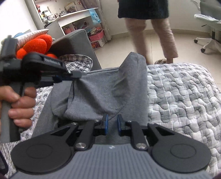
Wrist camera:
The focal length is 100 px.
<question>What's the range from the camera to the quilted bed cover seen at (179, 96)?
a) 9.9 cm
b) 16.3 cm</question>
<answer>b</answer>
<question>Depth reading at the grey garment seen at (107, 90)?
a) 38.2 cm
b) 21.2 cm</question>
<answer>b</answer>
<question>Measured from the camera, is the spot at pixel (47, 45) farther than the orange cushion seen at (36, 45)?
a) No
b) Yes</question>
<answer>b</answer>
